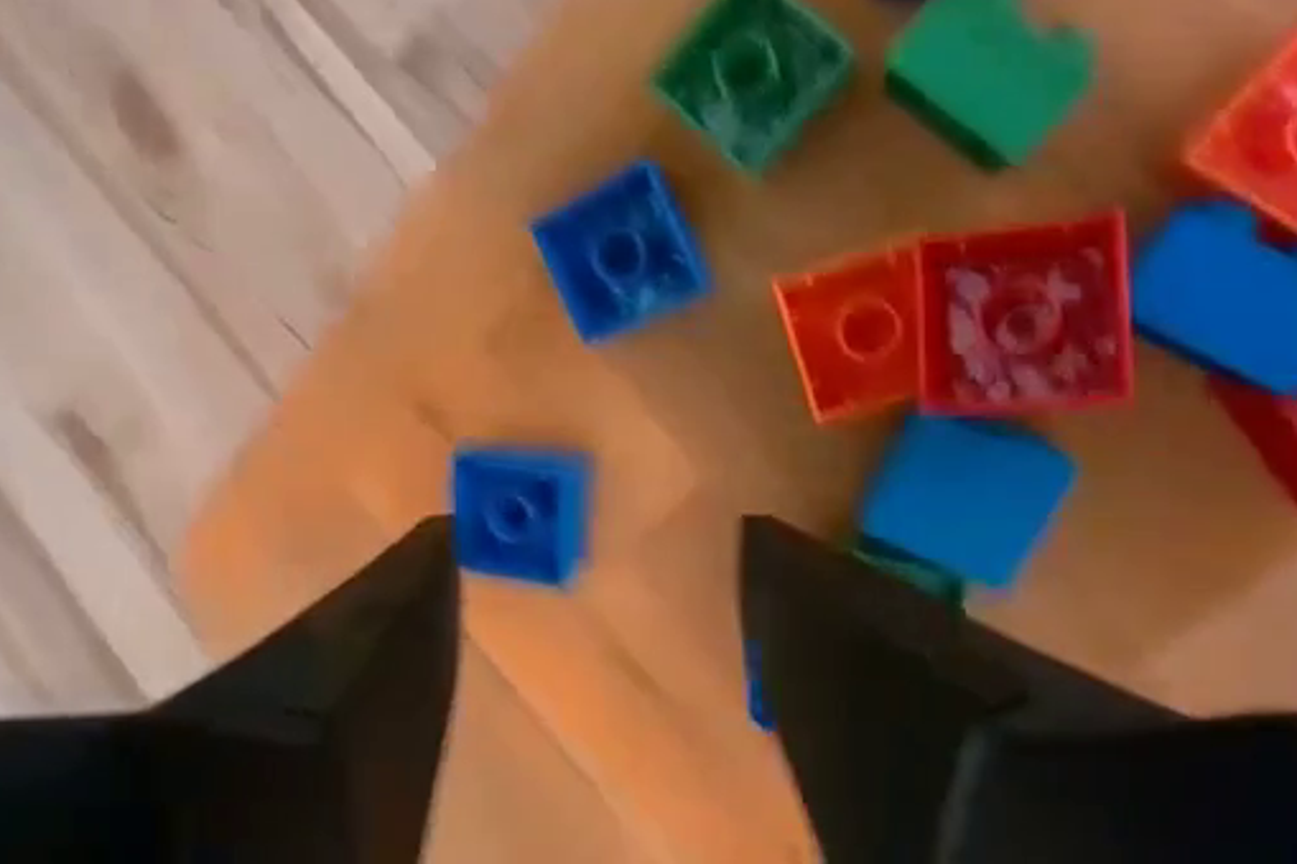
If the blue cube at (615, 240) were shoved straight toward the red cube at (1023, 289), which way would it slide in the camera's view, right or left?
right
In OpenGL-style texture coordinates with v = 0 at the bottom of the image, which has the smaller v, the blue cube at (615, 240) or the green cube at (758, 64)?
the blue cube
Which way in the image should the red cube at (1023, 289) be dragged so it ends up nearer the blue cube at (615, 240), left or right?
left
